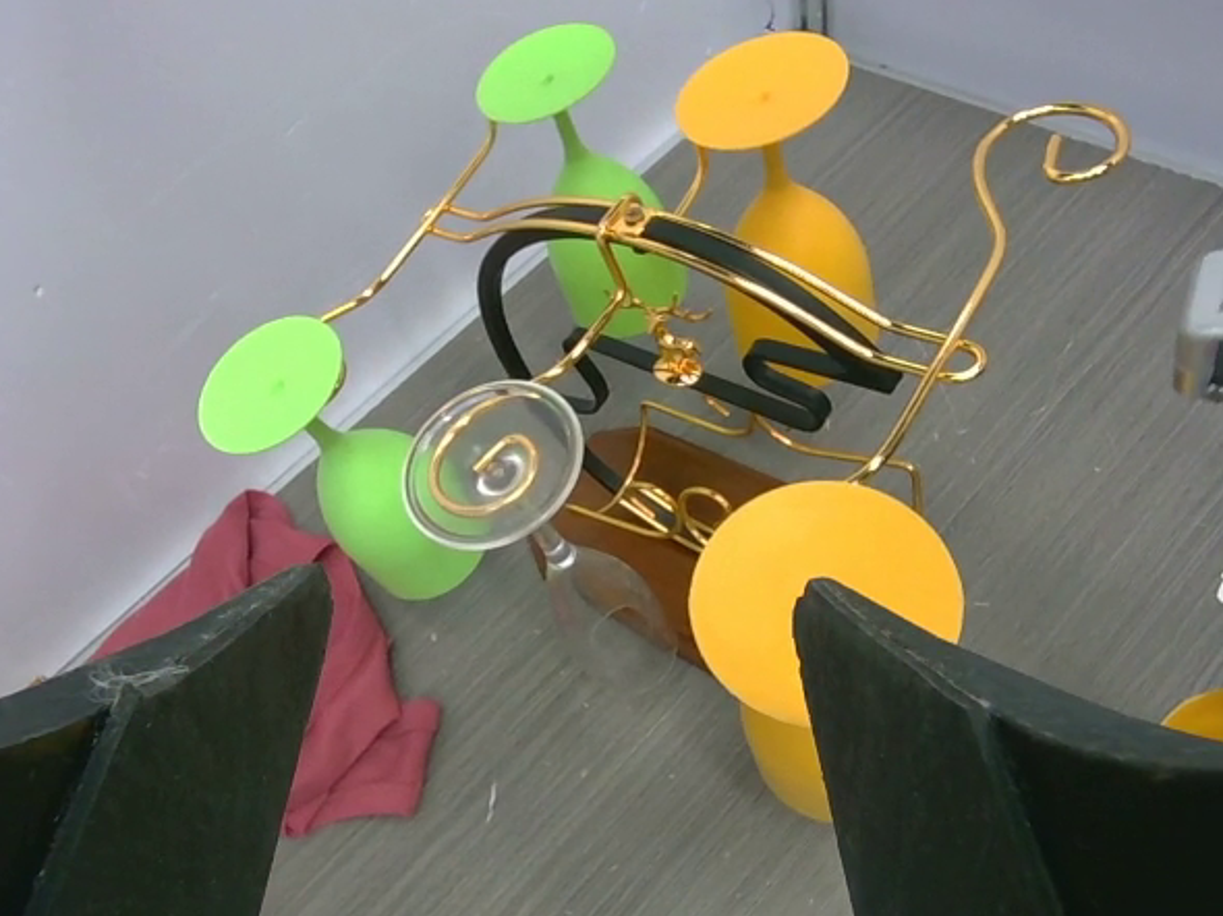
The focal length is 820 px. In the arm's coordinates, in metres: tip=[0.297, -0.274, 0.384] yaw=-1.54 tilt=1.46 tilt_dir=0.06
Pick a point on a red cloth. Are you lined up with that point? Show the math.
Red cloth: pixel (361, 763)
Where the gripper would land if lowered vertically: (746, 870)
Error right in the image ≈ -0.238 m
Error up in the image ≈ 0.070 m
Image right, in the arm's axes = (cos(yaw), sin(yaw)) = (cos(-1.54), sin(-1.54)) = (0.031, -1.000)
Image up, in the arm's axes = (-sin(yaw), cos(yaw)) = (1.000, 0.031)
Move = error right * image right + error up * image up = -0.238 * (0.031, -1.000) + 0.070 * (1.000, 0.031) = (0.063, 0.240) m
Target = tip + move = (0.297, -0.274) + (0.063, 0.240) = (0.360, -0.034) m
Distance to move = sqrt(0.063^2 + 0.240^2) = 0.248 m
Lined up (within 0.02 m)? 0.248 >= 0.02, so no
